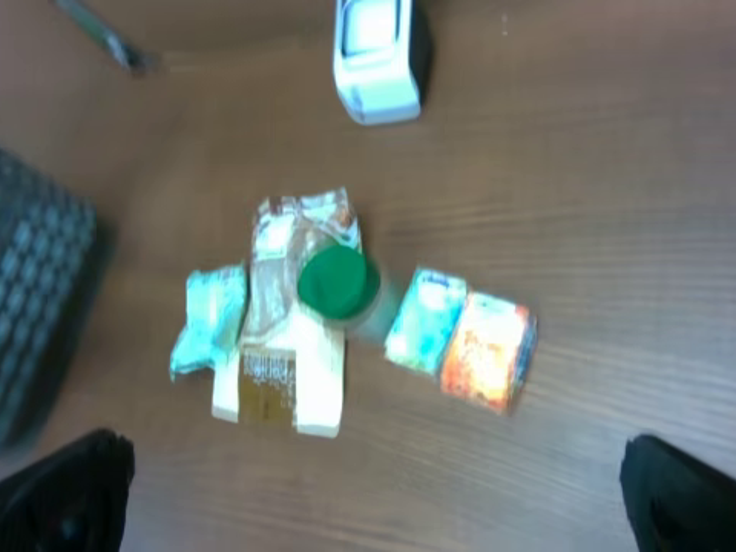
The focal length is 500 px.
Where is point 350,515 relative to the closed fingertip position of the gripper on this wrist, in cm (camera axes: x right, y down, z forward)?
(-1.7, 16.0, 30.8)

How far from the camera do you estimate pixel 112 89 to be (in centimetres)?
94.3

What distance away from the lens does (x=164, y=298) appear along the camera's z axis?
627mm

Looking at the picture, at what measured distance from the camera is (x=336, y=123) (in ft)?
1.940

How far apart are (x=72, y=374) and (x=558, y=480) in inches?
23.97

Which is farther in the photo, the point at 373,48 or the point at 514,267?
the point at 373,48

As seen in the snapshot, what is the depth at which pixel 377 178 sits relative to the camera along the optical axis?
525 mm

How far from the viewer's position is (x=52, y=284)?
64.5cm

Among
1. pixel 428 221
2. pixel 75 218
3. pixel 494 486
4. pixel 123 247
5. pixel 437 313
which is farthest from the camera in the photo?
pixel 123 247

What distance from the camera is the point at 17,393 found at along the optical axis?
0.616 metres

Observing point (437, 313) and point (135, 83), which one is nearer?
point (437, 313)

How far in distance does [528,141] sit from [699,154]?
0.138 metres

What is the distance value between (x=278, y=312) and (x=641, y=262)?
0.321 meters

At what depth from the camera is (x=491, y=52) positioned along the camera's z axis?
51.3cm

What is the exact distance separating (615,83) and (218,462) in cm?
51.0

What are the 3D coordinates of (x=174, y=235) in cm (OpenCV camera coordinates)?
(-25.6, -5.4, 66.6)

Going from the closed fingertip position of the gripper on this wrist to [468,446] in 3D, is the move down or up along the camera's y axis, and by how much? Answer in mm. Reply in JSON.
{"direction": "down", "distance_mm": 96}

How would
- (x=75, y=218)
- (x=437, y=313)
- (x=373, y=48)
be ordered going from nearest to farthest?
(x=437, y=313)
(x=373, y=48)
(x=75, y=218)

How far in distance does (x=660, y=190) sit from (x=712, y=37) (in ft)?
0.490

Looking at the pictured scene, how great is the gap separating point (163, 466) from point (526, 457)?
374 mm

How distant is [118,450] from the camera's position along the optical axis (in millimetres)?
93

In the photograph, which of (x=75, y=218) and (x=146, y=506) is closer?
(x=146, y=506)

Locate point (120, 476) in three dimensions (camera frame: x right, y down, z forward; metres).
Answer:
(-0.046, 0.037, 0.094)

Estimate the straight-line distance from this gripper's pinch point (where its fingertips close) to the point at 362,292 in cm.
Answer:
28.5

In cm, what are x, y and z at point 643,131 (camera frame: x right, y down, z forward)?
(22.8, -12.0, 40.0)

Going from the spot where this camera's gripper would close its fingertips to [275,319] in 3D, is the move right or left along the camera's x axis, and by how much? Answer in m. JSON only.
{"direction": "left", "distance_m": 0.093}

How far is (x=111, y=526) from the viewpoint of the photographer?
0.295ft
